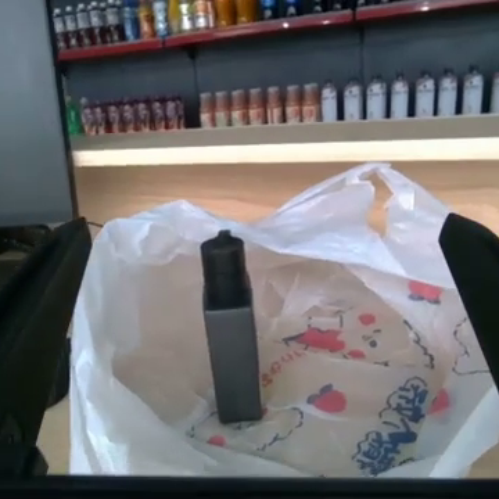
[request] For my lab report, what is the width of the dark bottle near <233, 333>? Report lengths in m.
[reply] Roughly 0.034m
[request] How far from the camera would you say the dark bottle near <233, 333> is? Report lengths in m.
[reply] Roughly 0.310m
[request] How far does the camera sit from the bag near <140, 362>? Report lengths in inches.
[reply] Roughly 15.2in
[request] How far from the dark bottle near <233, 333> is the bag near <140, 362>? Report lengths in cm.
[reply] Roughly 11.6cm
